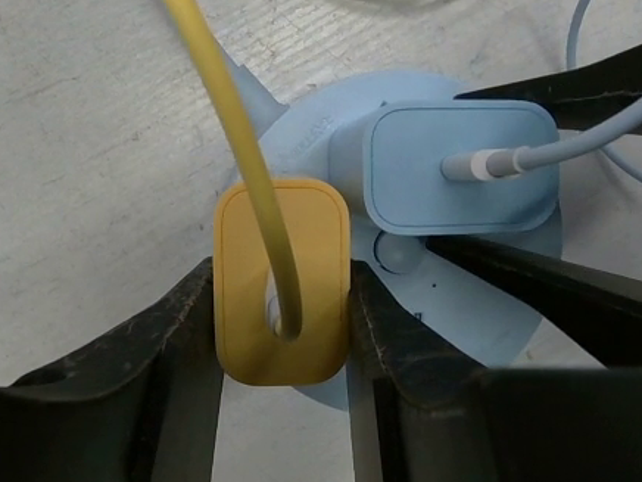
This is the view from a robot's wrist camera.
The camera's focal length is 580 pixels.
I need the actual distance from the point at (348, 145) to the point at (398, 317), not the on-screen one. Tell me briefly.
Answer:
The Euclidean distance from the point at (348, 145) to the point at (398, 317) measures 4.7 centimeters.
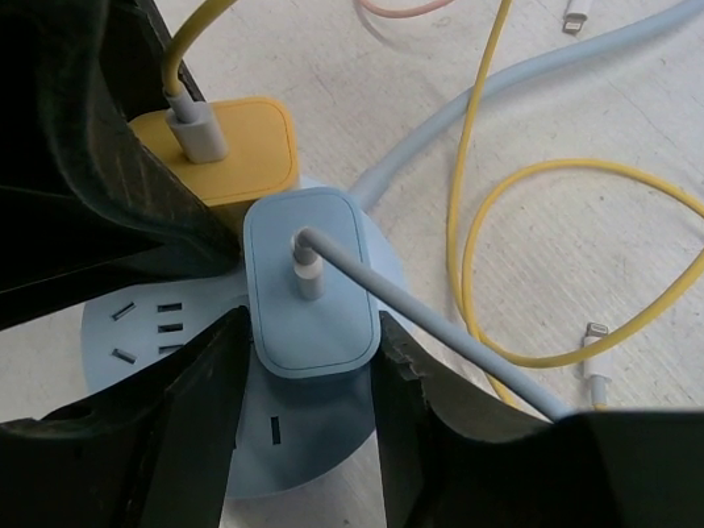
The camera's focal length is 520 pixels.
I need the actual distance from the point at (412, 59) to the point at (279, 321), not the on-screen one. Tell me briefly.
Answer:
The Euclidean distance from the point at (412, 59) to the point at (279, 321) measures 14.7 centimeters.
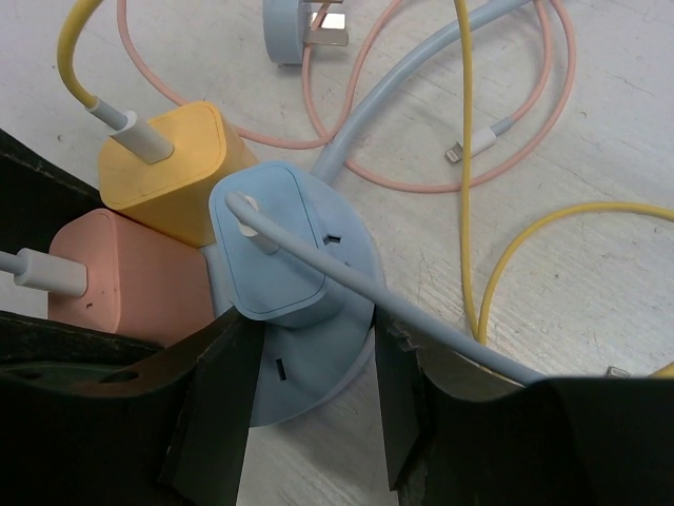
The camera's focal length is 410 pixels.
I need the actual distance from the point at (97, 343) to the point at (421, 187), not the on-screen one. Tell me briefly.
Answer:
The Euclidean distance from the point at (97, 343) to the point at (421, 187) measures 12.3 centimeters.
